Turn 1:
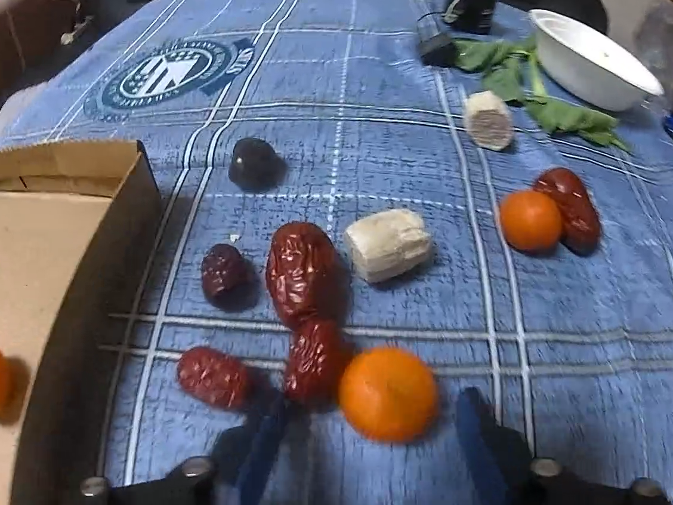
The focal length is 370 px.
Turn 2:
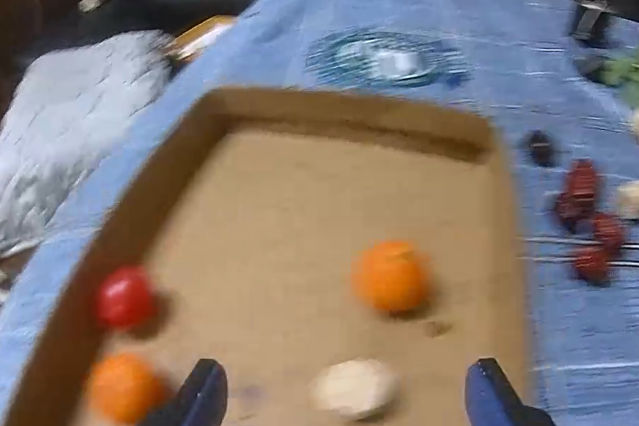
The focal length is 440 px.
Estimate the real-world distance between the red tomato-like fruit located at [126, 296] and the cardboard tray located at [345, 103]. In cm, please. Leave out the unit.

18.2

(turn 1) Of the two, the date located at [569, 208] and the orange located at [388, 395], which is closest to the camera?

orange

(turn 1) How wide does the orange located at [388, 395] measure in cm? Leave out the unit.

3.4

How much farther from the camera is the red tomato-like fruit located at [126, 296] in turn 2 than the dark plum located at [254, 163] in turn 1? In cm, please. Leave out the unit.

2.5

